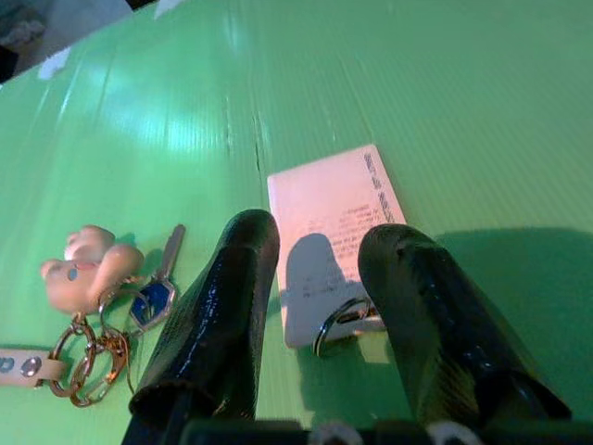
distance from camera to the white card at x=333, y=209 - 144 mm
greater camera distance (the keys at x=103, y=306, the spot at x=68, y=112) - the spot at x=68, y=112
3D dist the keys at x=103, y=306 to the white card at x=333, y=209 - 101 mm
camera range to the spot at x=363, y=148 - 156 mm
